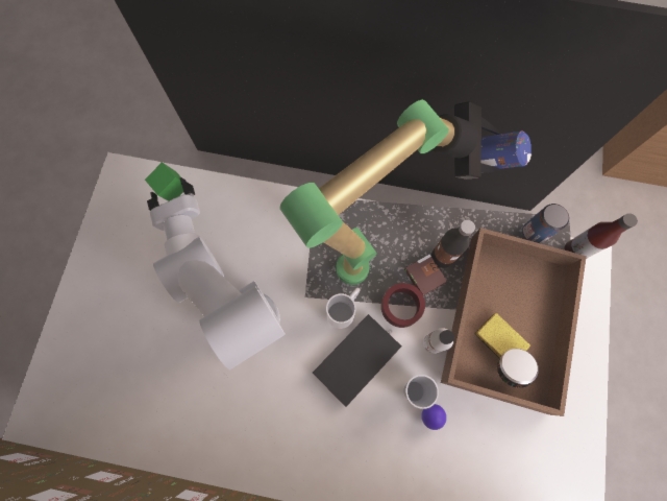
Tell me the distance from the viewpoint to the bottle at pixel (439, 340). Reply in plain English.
The estimated depth of the bottle at pixel (439, 340) from the camera is 1027 millimetres.

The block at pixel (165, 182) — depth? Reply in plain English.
The range from the camera to the block at pixel (165, 182) is 1080 millimetres.

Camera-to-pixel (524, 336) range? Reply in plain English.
The depth of pixel (524, 336) is 1149 millimetres.

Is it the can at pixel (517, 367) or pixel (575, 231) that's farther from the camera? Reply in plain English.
Between the can at pixel (517, 367) and pixel (575, 231), the more distant from the lens is pixel (575, 231).

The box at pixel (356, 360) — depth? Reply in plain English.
The photo places the box at pixel (356, 360) at a depth of 1110 millimetres.

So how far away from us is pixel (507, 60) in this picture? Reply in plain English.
Seen from the camera, pixel (507, 60) lies at a depth of 1141 millimetres.

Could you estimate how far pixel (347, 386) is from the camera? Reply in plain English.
The camera is separated from pixel (347, 386) by 1094 millimetres.

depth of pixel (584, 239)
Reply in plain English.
Pixel (584, 239) sits 1120 millimetres from the camera.

